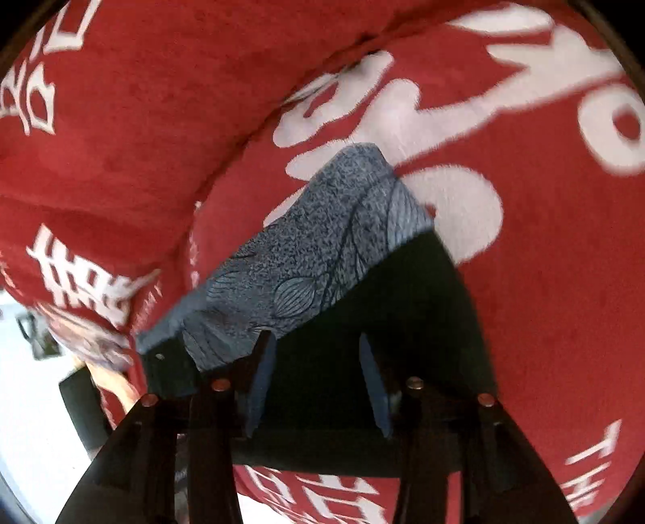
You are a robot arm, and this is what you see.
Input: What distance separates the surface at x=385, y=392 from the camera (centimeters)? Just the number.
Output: 7.4
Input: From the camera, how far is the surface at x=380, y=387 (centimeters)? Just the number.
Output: 7.9
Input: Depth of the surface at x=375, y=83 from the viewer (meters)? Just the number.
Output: 0.138
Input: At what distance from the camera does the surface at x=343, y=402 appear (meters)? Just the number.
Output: 0.128
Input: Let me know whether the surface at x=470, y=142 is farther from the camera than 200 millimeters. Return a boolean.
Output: false
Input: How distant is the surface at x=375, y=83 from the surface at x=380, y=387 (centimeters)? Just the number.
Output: 19.0
